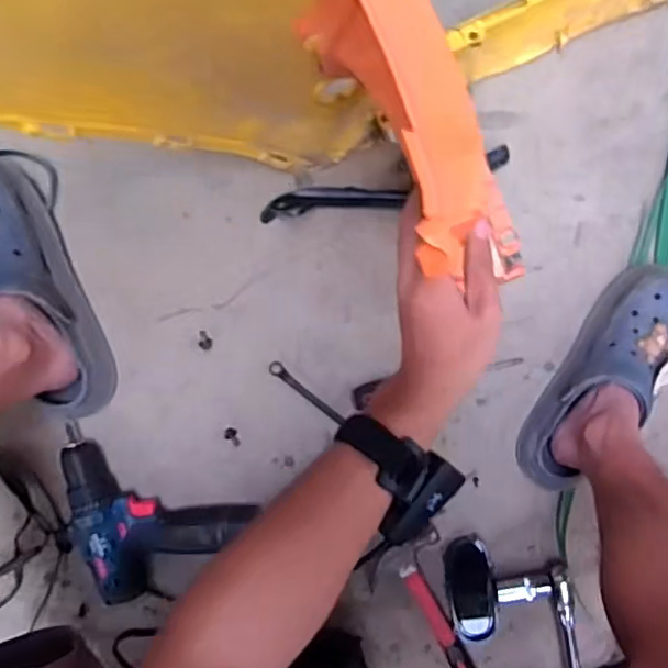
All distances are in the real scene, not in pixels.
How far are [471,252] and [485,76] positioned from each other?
0.394 meters

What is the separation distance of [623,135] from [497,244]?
0.247 meters

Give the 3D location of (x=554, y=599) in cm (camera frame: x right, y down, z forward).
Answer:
(26.3, 31.8, 74.9)

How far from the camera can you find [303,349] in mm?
771

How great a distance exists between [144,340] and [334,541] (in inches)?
17.30

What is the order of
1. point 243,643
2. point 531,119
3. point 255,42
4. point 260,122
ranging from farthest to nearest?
1. point 531,119
2. point 260,122
3. point 255,42
4. point 243,643

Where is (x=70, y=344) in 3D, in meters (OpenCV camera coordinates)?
(-0.272, 0.015, 0.733)

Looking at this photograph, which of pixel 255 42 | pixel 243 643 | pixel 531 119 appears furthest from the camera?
pixel 531 119

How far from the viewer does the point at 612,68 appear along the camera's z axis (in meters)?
0.754

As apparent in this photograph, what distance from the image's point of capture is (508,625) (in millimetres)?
766

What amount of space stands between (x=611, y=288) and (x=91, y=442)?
1.984 feet

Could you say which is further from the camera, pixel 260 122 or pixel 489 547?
pixel 489 547

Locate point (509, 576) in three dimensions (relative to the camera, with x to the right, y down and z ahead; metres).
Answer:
(0.213, 0.295, 0.768)

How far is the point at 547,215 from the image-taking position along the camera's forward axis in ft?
2.498

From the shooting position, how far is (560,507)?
0.755 m

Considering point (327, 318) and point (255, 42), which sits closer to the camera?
point (255, 42)

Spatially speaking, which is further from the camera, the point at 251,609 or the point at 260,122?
the point at 260,122

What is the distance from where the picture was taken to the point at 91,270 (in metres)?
0.772

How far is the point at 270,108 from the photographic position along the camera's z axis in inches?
26.36

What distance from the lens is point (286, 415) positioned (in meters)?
0.773

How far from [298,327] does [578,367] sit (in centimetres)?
31.9

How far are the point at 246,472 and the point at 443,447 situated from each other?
0.754 feet

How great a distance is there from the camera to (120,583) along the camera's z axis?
0.734m
